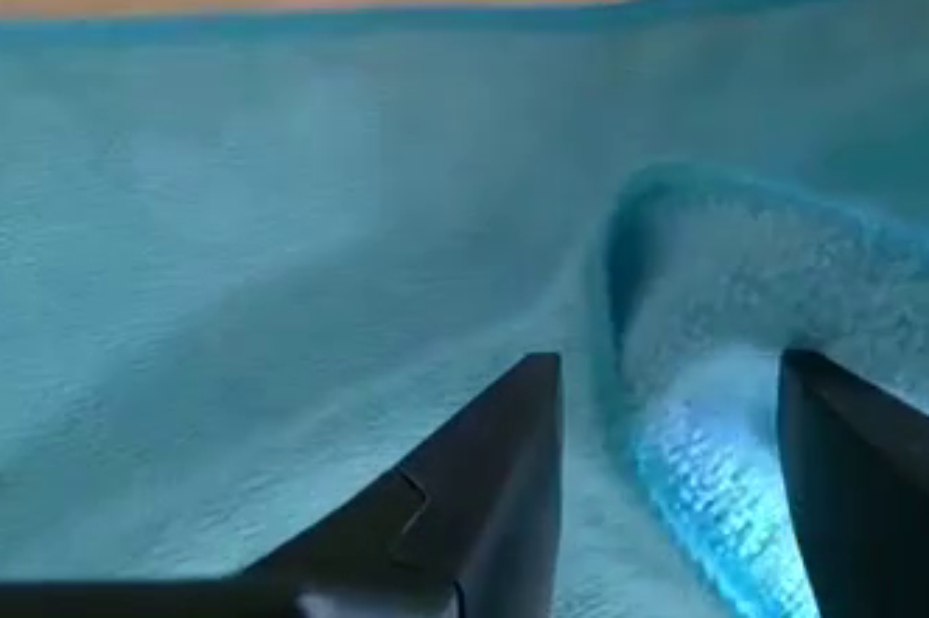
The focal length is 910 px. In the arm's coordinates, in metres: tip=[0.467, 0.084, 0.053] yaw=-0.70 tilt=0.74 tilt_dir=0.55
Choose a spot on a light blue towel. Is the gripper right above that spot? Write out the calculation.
Light blue towel: pixel (127, 261)
Spot straight below the gripper: (556, 444)
Error right in the image ≈ -0.076 m
Error up in the image ≈ 0.028 m
Image right, in the arm's axes = (cos(yaw), sin(yaw)) = (cos(-0.70), sin(-0.70)) = (0.765, -0.644)
Image up, in the arm's axes = (-sin(yaw), cos(yaw)) = (0.644, 0.765)
Move = error right × image right + error up × image up = -0.076 × (0.765, -0.644) + 0.028 × (0.644, 0.765) = (-0.040, 0.070) m
Target = tip + move = (0.467, 0.084) + (-0.040, 0.070) = (0.427, 0.154) m
Distance to move = √((-0.040)² + 0.070²) = 0.081 m
Lined up (within 0.02 m)? 0.081 ≥ 0.02, so no
